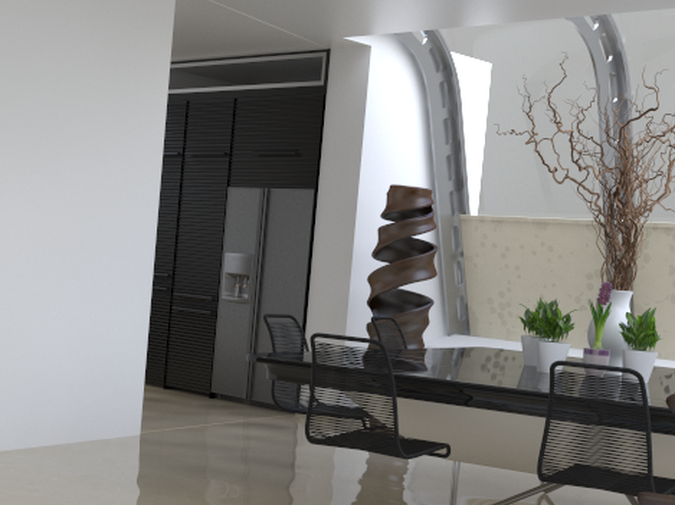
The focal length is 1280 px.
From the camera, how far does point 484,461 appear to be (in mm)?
5972

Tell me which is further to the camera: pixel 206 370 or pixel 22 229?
pixel 206 370

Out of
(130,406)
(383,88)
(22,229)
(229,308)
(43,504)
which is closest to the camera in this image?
(43,504)

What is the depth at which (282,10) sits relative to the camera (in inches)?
346

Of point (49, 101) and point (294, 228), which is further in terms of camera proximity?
point (294, 228)

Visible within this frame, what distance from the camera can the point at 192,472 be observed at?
22.7 ft

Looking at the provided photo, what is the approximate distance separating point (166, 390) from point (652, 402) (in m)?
6.63

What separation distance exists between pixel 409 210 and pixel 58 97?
3.12 meters

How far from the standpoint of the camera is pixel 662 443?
5267mm

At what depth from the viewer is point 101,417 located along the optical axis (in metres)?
7.82

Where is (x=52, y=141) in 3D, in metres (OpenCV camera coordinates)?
(-1.63, -0.63, 7.26)

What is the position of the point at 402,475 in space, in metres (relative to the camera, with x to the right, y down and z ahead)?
(0.38, 1.32, 7.52)

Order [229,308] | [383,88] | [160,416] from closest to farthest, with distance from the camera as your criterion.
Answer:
[160,416], [383,88], [229,308]

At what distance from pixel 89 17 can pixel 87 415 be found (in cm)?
237

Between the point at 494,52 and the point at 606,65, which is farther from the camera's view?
the point at 494,52

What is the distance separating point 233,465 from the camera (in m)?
7.30

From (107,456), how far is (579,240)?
4373 millimetres

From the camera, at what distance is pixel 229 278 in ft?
35.3

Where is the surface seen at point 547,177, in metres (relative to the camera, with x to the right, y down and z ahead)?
(1.63, -0.57, 10.10)

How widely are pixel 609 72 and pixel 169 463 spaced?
442cm

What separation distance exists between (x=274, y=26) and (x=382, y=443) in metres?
4.95

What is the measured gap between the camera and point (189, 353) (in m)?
11.0

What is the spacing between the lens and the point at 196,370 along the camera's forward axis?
35.9 ft
